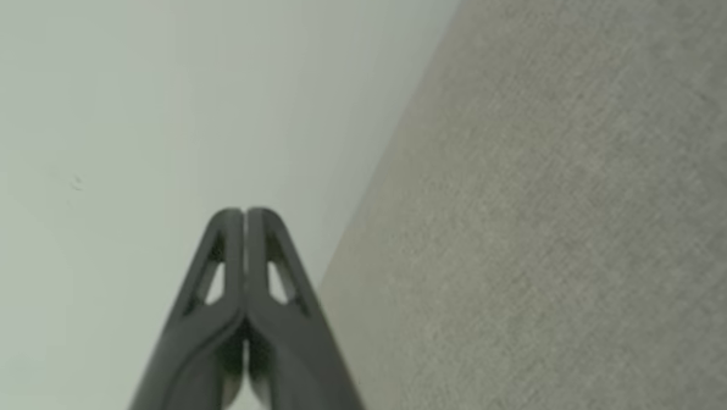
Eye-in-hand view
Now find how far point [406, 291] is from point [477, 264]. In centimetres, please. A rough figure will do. Looks like 7 centimetres.
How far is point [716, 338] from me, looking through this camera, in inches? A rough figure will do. I'd estimate 7 inches.
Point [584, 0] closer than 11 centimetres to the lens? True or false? false
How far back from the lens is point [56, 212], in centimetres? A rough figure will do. 63 centimetres.
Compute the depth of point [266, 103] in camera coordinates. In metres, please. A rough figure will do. Roughly 0.62 metres from the viewpoint.
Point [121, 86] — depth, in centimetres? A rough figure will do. Point [121, 86] sits about 58 centimetres away.
